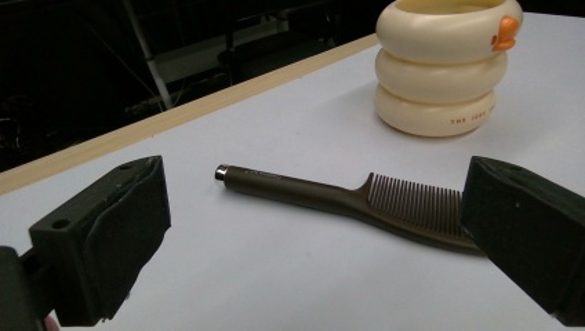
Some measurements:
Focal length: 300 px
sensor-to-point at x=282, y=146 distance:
0.280 m
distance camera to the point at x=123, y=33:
1.454 m
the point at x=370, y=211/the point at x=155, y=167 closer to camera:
the point at x=155, y=167
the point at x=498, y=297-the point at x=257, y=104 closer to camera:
the point at x=498, y=297
